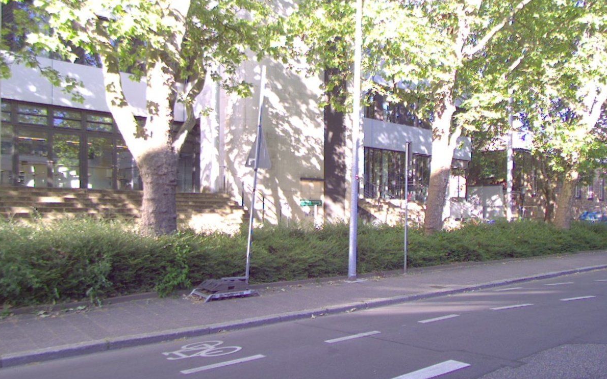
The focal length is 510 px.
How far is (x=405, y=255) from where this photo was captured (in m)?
12.9

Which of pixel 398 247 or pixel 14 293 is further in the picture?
pixel 398 247

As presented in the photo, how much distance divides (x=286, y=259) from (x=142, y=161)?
3.59 meters

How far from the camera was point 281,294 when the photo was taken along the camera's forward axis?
9.20 meters

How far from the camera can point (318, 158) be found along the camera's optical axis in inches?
859

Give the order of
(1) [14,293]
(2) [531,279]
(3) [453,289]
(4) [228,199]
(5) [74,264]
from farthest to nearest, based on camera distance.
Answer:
1. (4) [228,199]
2. (2) [531,279]
3. (3) [453,289]
4. (5) [74,264]
5. (1) [14,293]

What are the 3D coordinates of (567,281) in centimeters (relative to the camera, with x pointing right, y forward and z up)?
(632, 1209, -212)

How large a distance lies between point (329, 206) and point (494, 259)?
8266mm

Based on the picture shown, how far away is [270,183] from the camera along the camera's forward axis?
20.2 meters

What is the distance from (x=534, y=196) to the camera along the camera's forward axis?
50.6 m

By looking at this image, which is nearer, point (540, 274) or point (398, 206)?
point (540, 274)

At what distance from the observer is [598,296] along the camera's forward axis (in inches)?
377

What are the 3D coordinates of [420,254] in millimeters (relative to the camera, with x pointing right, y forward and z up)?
(3062, 13284, -1658)

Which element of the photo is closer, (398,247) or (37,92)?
(398,247)

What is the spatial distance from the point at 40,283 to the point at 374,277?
6951 millimetres

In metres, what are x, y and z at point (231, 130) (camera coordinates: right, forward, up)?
(-2.87, 20.20, 2.25)

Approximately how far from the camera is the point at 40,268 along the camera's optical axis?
7554 millimetres

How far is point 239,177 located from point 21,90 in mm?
8570

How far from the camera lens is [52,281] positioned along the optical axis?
24.7 ft

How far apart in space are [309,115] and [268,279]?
40.7 feet

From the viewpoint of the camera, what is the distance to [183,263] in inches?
348

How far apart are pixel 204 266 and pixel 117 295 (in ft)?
5.53

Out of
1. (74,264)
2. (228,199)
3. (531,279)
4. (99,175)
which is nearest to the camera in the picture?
(74,264)
